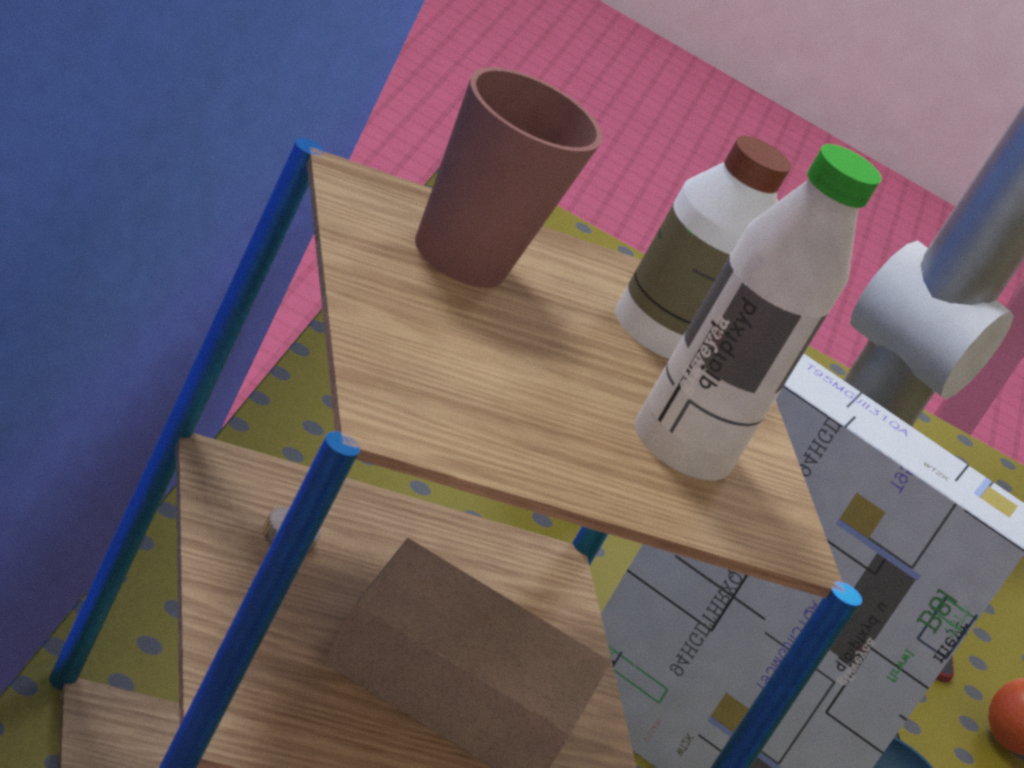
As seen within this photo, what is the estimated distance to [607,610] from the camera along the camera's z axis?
1553 millimetres

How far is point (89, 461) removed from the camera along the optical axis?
176.9 centimetres

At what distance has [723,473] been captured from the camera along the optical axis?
1.116 m

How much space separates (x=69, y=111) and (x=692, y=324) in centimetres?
33.0

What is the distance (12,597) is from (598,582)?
1.421ft

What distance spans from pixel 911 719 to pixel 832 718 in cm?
27.1

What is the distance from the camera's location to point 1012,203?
1821 millimetres

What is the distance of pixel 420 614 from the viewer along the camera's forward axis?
1.183 meters

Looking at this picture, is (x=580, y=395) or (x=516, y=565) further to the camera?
(x=516, y=565)

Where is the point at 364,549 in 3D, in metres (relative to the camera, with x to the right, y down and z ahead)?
(-0.079, 0.089, 1.282)

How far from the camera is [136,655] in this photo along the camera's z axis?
4.713 feet

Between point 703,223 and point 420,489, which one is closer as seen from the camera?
point 703,223

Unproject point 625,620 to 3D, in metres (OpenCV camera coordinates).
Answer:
(0.073, 0.153, 1.549)

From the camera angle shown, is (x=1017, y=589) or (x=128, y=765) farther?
(x=1017, y=589)

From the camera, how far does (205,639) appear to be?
1164 mm

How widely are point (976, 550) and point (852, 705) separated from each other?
0.453 feet

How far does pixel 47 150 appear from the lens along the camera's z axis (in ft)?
3.868

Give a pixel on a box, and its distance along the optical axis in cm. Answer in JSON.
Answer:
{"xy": [466, 661], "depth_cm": 116.9}
